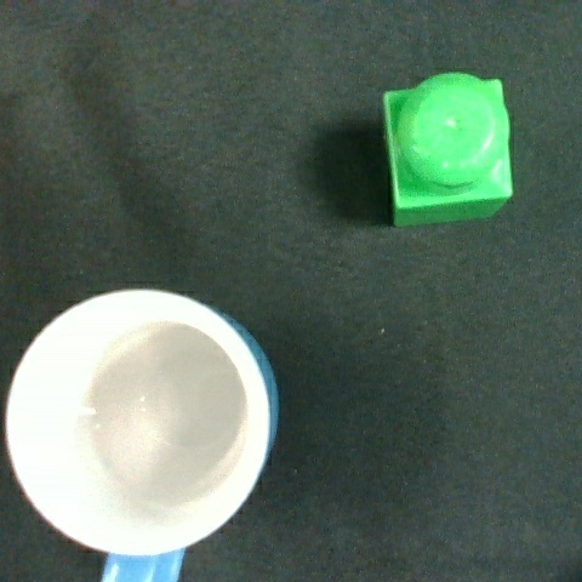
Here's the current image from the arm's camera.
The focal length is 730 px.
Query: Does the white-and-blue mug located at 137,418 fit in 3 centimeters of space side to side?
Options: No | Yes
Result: No
